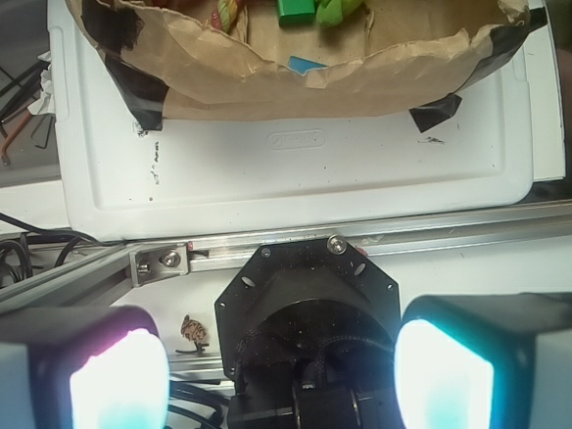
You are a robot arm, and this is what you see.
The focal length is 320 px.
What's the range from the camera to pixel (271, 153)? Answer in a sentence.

The z-distance from the camera to pixel (271, 153) is 26.0 cm.

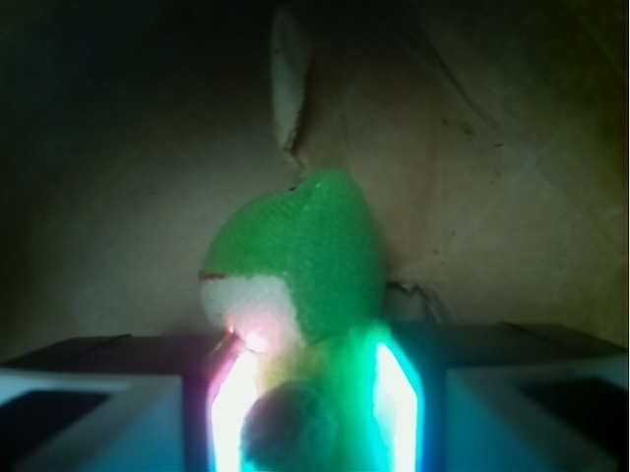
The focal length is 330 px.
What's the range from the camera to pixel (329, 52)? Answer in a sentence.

The z-distance from the camera to pixel (329, 52) is 8.6 cm.

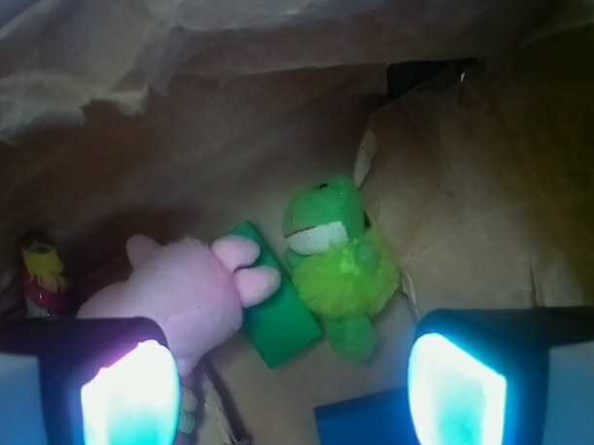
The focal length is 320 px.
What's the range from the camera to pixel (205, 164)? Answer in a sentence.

The z-distance from the camera to pixel (205, 164) is 15.3 cm.

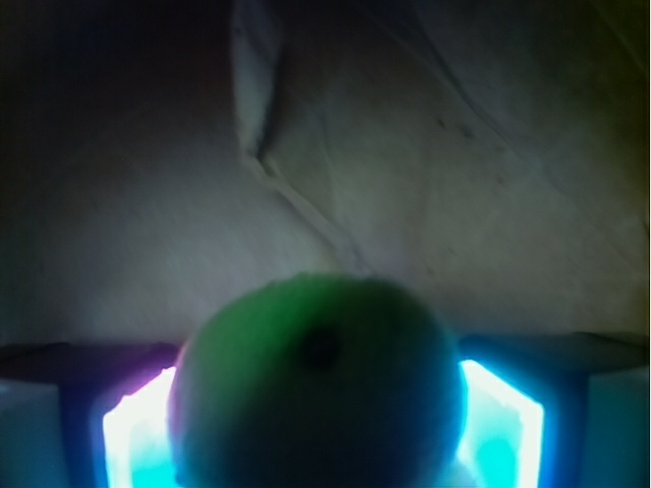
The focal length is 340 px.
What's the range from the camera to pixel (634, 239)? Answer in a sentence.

The z-distance from the camera to pixel (634, 239) is 8.0 cm.

